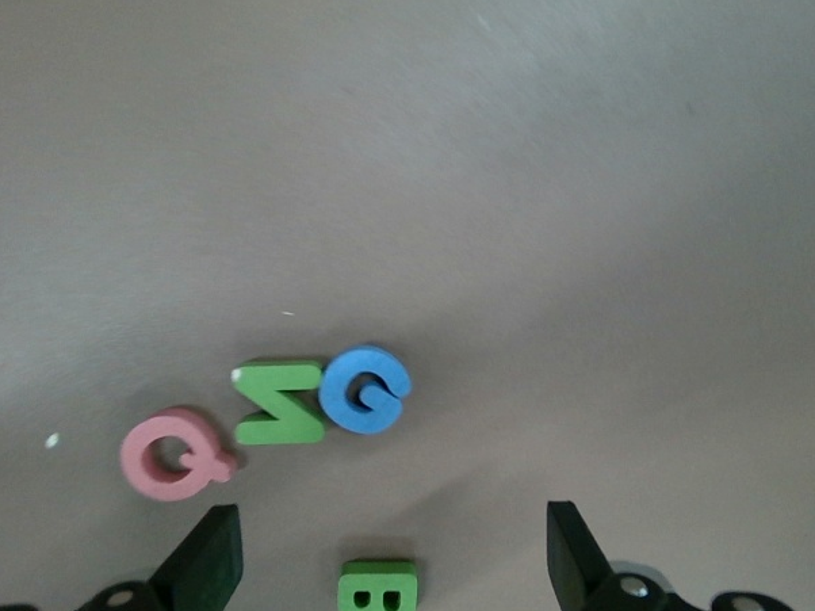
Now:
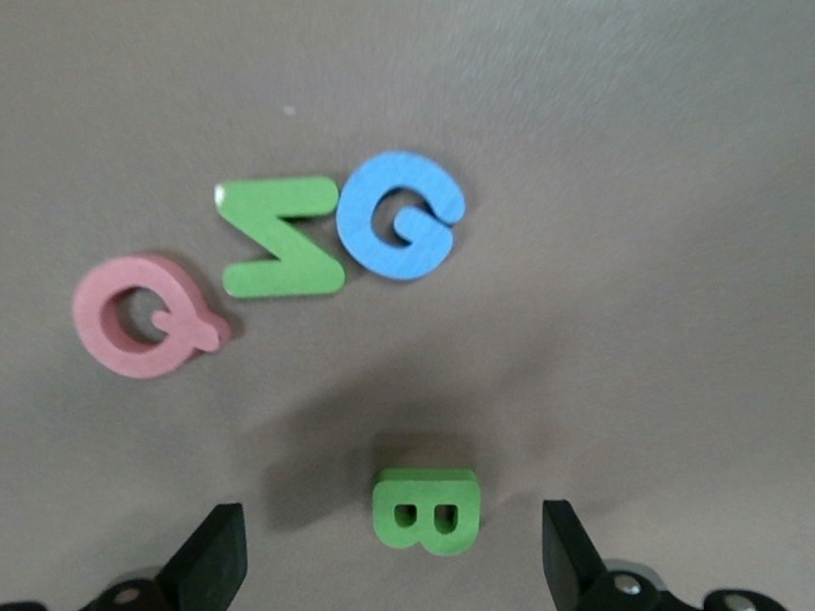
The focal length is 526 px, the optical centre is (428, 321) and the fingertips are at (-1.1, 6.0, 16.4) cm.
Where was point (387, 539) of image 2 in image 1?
out of view
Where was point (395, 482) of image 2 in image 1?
[355, 575]
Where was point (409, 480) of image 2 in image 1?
[365, 573]
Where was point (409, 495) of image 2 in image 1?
[365, 584]
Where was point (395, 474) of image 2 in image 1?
[355, 569]
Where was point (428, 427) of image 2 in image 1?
[380, 533]
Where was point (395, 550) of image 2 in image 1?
out of view
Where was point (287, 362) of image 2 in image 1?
[278, 488]
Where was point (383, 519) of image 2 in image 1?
[345, 602]
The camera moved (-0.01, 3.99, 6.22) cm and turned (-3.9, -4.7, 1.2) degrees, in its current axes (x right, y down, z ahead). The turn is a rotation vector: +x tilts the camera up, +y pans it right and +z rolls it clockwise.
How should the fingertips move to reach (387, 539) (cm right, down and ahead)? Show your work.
Same point in image 1: out of view, so can't triangulate
Estimated depth ≈ 15.0 cm
Right of the camera = (x − centre x) × depth ÷ focal length = (387 − 428) × 15.0 ÷ 526 = -1.2 cm
Down from the camera = (y − centre y) × depth ÷ focal length = (539 − 321) × 15.0 ÷ 526 = 6.2 cm
From the fingertips = (right, down, depth) − fingertips = (-1.2, 6.2, 15.0) − (-1.1, 6.0, 16.4) = (-0.1, 0.2, -1.4) cm
Between the fingers? yes
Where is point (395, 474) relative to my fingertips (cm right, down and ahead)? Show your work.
Same point in image 1: (355, 569)
Lens distortion: small
Without the rotation = (355, 569) rotated by (3.9, 4.7, -1.2) degrees = (405, 526)
Parallax in y = 526 − 474 = 52 px
Pixels from centre = 526 − 321 = 205 px
Depth = (focal length × move down − pixels from centre × move ahead) ÷ parallax = (526 × 3.99 − 205 × 6.22) ÷ 52 = (2098.74 − 1275.1) ÷ 52 = 823.64 ÷ 52 = 15.8 cm
Right of the camera = (x − centre x) × depth ÷ focal length = (395 − 428) × 15.8 ÷ 526 = -1.0 cm
Down from the camera = (y − centre y) × depth ÷ focal length = (474 − 321) × 15.8 ÷ 526 = 4.6 cm
From the fingertips = (right, down, depth) − fingertips = (-1.0, 4.6, 15.8) − (-1.1, 6.0, 16.4) = (0.1, -1.4, -0.6) cm
Between the fingers? maybe
